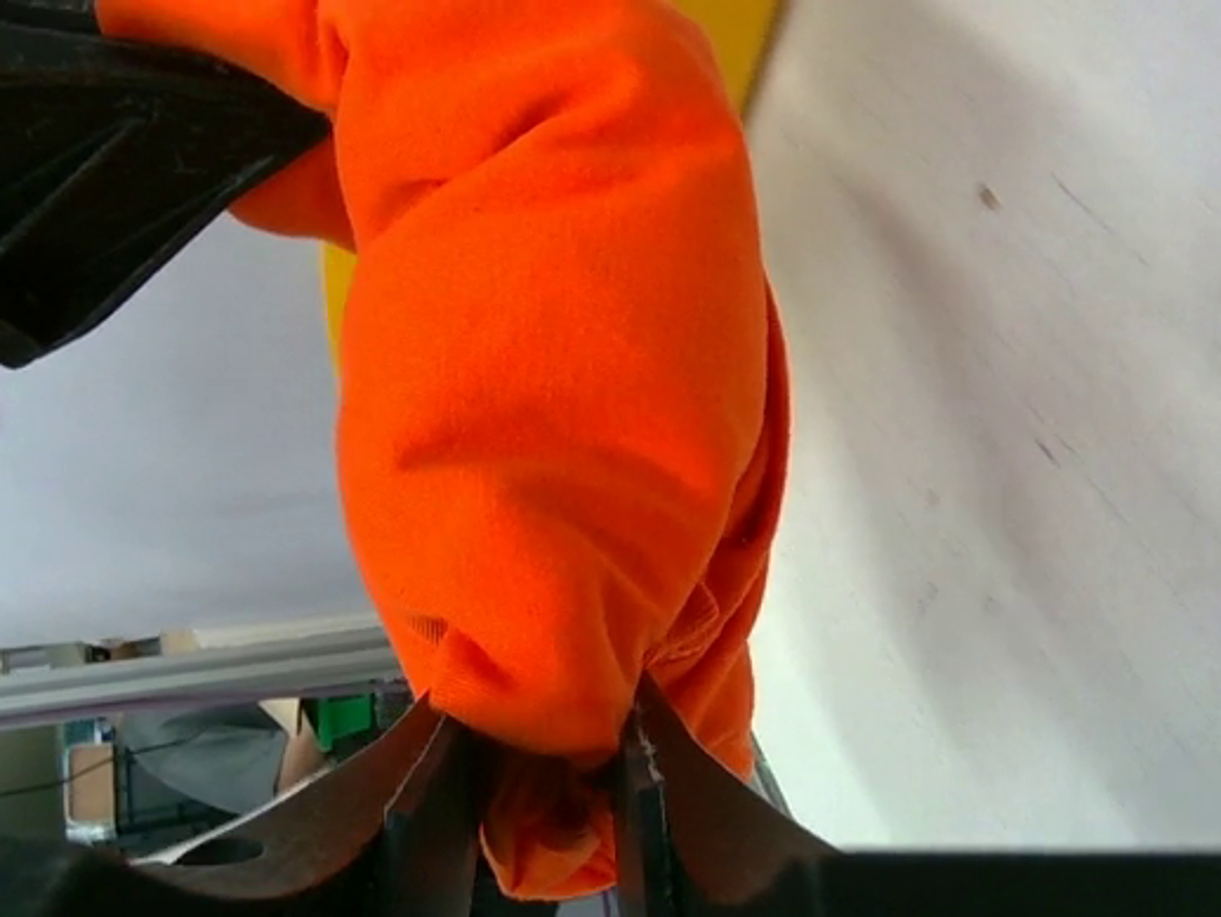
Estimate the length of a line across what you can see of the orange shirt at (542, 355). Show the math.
True span ≈ 6.9 cm
Edge pixels: (339, 450), (760, 254)
Span in the image = √((760 - 339)² + (450 - 254)²) = 464 px
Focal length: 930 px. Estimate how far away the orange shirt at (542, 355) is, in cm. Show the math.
Distance = focal length × true span / span in the image = 930 × 6.9 / 464 = 13.8 cm
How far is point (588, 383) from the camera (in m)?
0.127
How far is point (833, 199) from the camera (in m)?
0.291
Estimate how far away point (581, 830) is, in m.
0.139
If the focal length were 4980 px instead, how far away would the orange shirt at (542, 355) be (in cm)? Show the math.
Distance = focal length × true span / span in the image = 4980 × 6.9 / 464 = 74.1 cm
